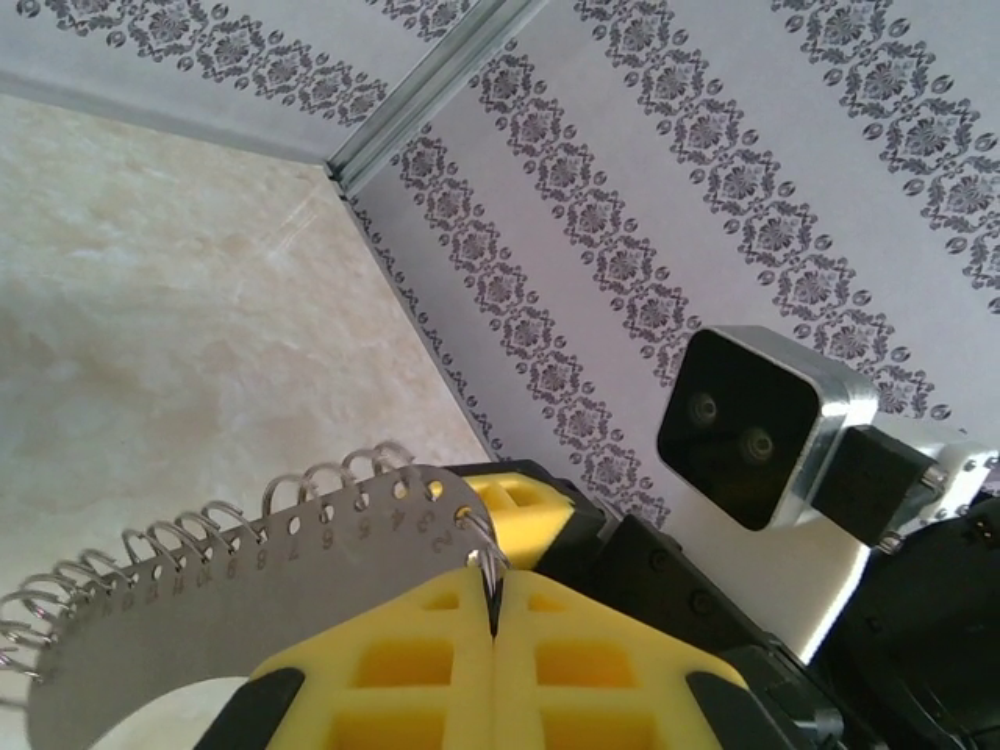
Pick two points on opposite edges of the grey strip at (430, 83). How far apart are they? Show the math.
Actual span ≈ 4.7 cm
Edge pixels: (415, 68), (446, 99)
Span in the image = √((446 - 415)² + (99 - 68)²) = 44 px
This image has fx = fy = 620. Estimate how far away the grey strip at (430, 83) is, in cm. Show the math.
Depth = focal length · actual span / span in the image = 620 · 4.7 / 44 = 66.2 cm
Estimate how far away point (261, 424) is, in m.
0.437
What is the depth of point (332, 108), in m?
0.668
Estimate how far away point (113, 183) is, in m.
0.445
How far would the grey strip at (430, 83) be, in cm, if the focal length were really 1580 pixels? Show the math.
Depth = focal length · actual span / span in the image = 1580 · 4.7 / 44 = 168.8 cm
